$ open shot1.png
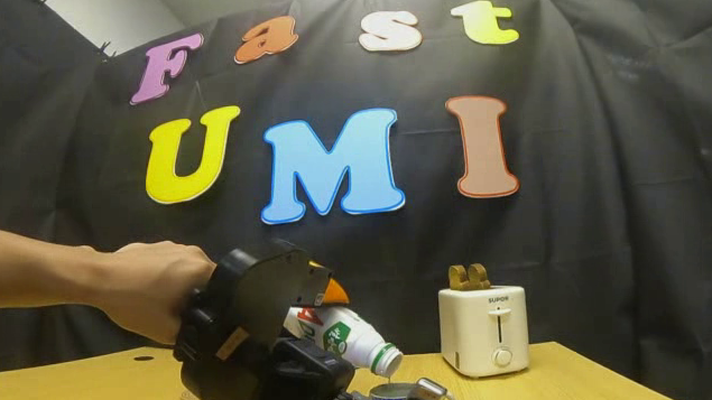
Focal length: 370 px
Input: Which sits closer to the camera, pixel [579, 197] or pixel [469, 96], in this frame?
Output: Pixel [579, 197].
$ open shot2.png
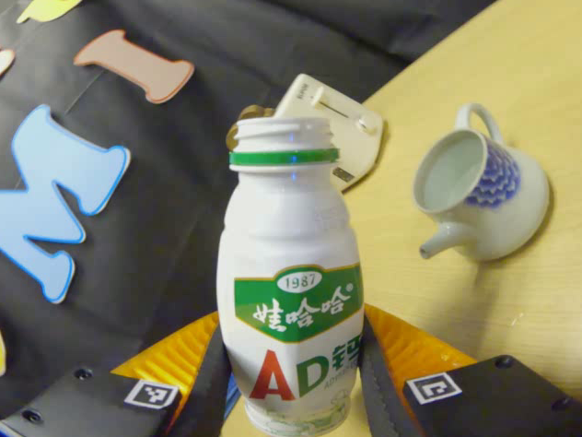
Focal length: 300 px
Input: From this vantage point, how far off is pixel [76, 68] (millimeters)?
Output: 452 millimetres.
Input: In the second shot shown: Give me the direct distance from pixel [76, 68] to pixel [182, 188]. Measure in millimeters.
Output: 429 millimetres.
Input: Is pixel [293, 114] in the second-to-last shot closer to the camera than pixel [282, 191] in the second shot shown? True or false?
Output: False.
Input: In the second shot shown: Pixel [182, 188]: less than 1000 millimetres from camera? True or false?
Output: True.
